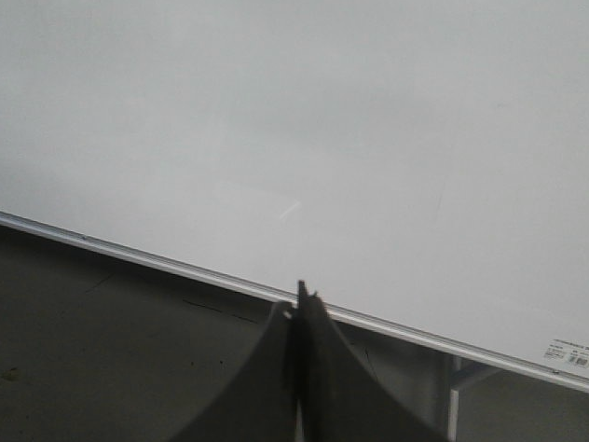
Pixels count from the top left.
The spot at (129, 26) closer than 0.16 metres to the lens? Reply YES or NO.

NO

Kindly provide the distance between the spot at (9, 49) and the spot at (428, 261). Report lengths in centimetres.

44.0 centimetres

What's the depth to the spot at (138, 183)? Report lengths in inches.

18.3 inches

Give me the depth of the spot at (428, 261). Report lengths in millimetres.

445 millimetres

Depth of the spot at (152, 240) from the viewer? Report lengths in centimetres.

49.6 centimetres

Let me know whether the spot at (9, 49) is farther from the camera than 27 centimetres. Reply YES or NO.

YES

